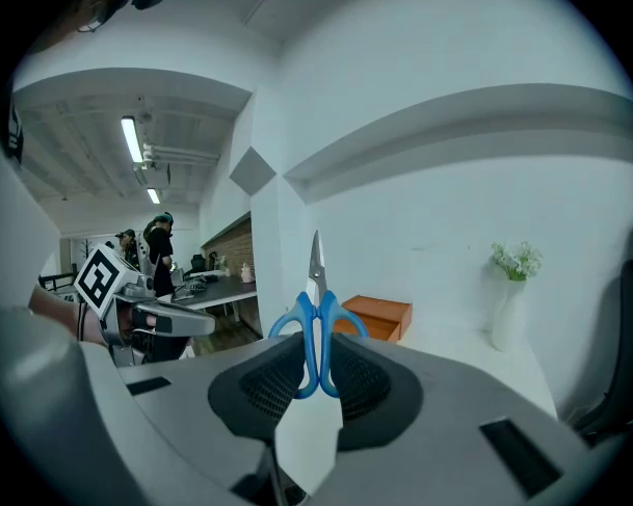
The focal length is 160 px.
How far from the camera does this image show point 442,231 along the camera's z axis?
470 millimetres

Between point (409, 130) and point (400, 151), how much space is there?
9.1 centimetres

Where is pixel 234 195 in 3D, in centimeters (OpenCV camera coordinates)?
(-97.3, -68.1, 167.7)

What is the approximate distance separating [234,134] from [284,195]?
0.79 meters

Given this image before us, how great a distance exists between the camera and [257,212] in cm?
104.2

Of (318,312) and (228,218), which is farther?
(228,218)

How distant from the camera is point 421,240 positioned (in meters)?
0.53

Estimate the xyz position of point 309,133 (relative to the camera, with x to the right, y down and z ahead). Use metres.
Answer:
(-0.035, -0.588, 0.663)

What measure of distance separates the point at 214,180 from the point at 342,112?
10.649 feet

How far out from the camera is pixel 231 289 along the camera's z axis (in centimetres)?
138.1

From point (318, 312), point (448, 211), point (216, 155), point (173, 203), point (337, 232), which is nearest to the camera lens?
point (318, 312)

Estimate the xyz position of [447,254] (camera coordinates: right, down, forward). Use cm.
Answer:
(46.2, 0.3, 46.1)

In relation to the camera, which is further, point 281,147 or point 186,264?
point 186,264

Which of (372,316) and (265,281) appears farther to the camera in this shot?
(265,281)

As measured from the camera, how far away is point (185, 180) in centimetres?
347.8

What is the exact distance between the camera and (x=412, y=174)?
52.3 cm

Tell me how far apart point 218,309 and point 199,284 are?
5.948 ft

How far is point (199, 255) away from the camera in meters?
5.13

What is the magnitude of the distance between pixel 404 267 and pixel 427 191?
30.4 centimetres

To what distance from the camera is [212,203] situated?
280.3cm

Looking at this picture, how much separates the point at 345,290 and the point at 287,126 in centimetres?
100.7

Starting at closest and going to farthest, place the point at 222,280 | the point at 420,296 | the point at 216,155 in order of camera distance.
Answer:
the point at 420,296 → the point at 222,280 → the point at 216,155

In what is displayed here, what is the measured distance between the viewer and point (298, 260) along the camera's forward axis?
912mm
